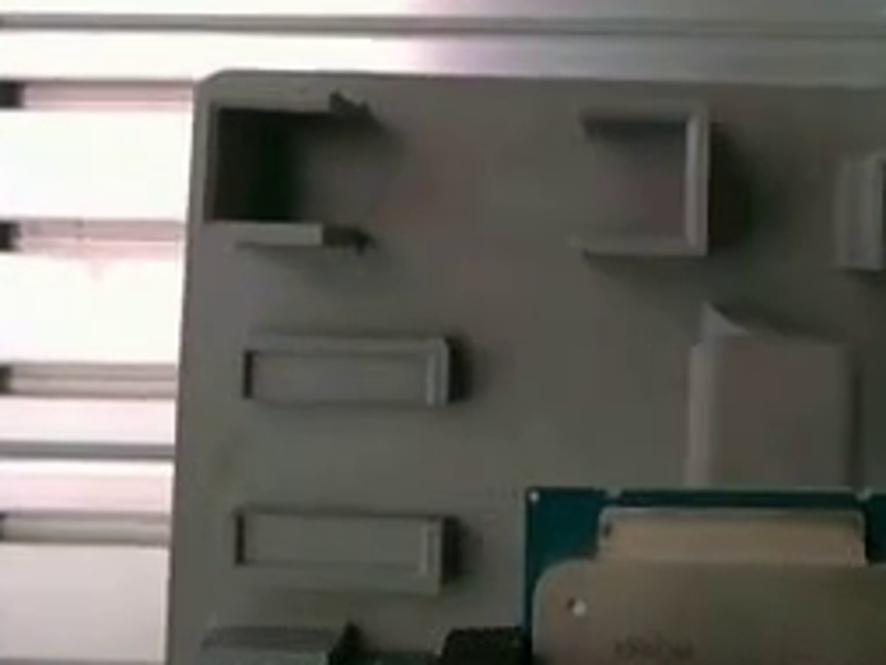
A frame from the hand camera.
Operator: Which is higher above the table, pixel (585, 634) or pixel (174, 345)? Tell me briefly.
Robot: Pixel (585, 634) is higher.
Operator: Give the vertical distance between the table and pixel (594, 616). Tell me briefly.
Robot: It's 23.1 cm up.
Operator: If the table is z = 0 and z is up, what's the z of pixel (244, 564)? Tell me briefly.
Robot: Its height is 1.7 cm.
